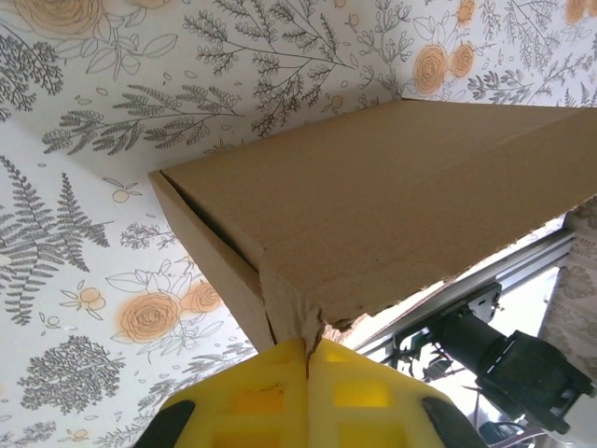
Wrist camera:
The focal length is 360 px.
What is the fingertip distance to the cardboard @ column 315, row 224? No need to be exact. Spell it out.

four centimetres

